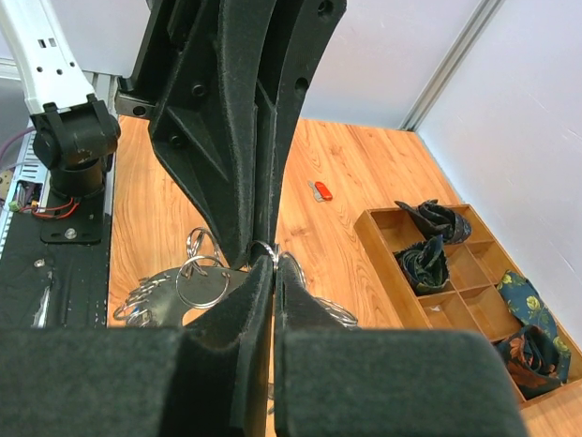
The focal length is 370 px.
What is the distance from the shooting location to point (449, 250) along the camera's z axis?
2.131ft

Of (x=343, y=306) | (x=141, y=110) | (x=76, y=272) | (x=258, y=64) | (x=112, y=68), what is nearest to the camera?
(x=258, y=64)

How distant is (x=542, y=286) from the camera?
67.9 cm

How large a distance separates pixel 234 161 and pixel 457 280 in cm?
60.3

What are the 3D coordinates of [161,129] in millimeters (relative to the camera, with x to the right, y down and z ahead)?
(-61, -42, 173)

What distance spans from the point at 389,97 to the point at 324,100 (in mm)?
175

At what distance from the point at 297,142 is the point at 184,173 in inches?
24.22

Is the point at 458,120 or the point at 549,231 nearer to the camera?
the point at 549,231

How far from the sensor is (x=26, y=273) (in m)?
0.430

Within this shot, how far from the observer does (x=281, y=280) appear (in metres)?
0.114

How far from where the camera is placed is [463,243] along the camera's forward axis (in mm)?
648

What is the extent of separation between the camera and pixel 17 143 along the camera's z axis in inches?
21.56

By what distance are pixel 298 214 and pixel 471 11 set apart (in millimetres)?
607

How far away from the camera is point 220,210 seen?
0.162 m

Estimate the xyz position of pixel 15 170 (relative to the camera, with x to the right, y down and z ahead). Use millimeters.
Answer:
(-395, -69, 518)

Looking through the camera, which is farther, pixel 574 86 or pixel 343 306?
pixel 574 86

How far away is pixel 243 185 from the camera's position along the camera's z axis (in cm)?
14.8

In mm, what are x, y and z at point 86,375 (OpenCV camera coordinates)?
(-17, 13, 31)

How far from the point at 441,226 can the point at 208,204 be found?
53.5 centimetres

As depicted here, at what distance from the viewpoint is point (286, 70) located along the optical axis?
15.2cm

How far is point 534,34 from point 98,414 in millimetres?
906

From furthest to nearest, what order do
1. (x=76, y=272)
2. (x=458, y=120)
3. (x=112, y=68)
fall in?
(x=458, y=120) > (x=112, y=68) > (x=76, y=272)

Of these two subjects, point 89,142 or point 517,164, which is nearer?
point 89,142
